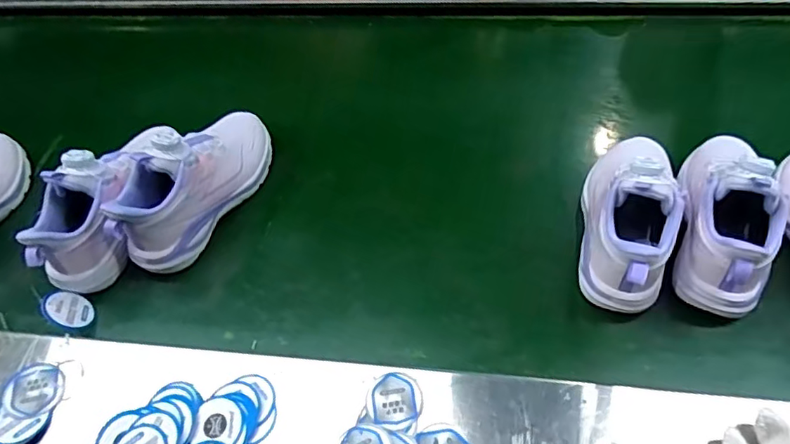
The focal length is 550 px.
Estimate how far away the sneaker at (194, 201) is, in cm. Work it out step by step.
Edges: (255, 114), (129, 258)
Physical size across the view ≈ 20.8 cm
Apparent size = √((255 − 129)² + (258 − 114)²) = 191 px
Depth = focal length × physical size ÷ apparent size = 550 × 20.8 ÷ 191 = 59.9 cm
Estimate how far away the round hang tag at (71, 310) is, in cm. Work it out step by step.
Edges: (41, 302), (95, 317)
Physical size across the view ≈ 5.5 cm
Apparent size = √((95 − 41)² + (317 − 302)²) = 56 px
Depth = focal length × physical size ÷ apparent size = 550 × 5.5 ÷ 56 = 54.0 cm
